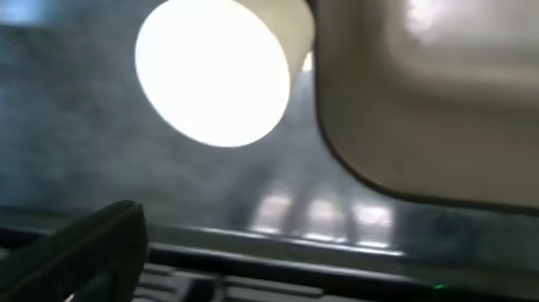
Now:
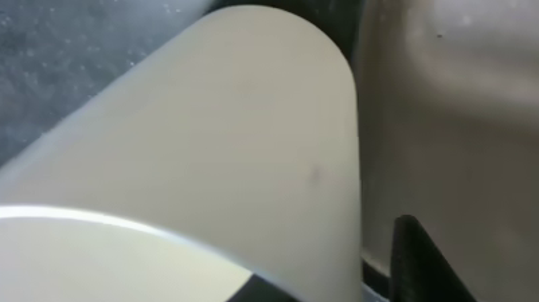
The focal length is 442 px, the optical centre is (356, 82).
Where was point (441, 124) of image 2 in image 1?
[425, 103]
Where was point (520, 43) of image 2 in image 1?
[478, 40]
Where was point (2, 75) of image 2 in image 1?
hidden
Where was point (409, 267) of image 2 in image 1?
on the gripper
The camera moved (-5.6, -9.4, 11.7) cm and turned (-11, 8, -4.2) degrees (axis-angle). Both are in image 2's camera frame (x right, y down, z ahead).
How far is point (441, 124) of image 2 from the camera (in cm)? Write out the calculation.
In image 1: (425, 103)
Lens distortion: small
Without the rotation = (425, 103) rotated by (11, -8, 4.2) degrees = (364, 21)
Parallax in y = 21 − 124 = -103 px
Pixels from centre = 21 − 82 = -61 px
Depth = (focal length × move down − pixels from centre × move ahead) ÷ parallax = (442 × (-9.4) − (-61) × 11.7) ÷ (-103) = (-4154.8 − (-713.7)) ÷ (-103) = -3441.1 ÷ (-103) = 33.4 cm
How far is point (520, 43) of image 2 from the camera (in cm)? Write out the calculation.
In image 1: (478, 40)
Lens distortion: small
Without the rotation = (478, 40) rotated by (11, -8, 4.2) degrees = (422, -39)
Parallax in x = 422 − 520 = -98 px
Pixels from centre = 422 − 356 = 66 px
Depth = (focal length × move right − pixels from centre × move ahead) ÷ parallax = (442 × (-5.6) − 66 × 11.7) ÷ (-98) = (-2475.2 − 772.2) ÷ (-98) = -3247.4 ÷ (-98) = 33.1 cm
